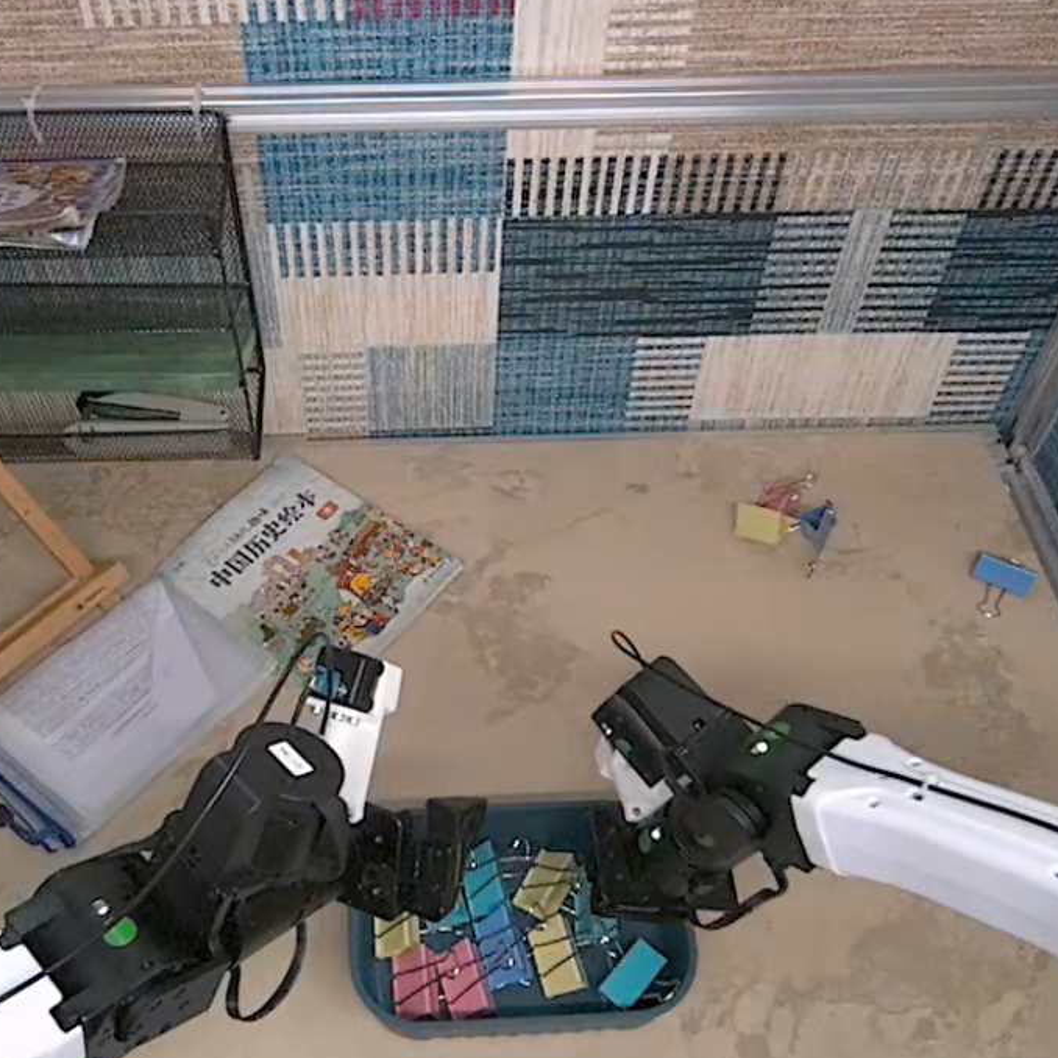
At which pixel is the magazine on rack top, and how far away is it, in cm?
(55, 203), 88.4 cm
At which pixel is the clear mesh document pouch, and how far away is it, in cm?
(91, 737), 100.5 cm
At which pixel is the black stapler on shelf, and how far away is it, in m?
(97, 404), 1.124 m
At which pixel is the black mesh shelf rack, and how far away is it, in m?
(136, 340), 1.103 m
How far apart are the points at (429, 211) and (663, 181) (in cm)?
20.8
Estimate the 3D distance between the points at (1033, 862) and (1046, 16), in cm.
72.7
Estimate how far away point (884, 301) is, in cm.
114.8
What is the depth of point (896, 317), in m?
1.163
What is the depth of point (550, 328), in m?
1.164
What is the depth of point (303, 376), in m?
1.204
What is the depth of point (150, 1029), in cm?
53.8
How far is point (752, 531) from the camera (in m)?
1.123
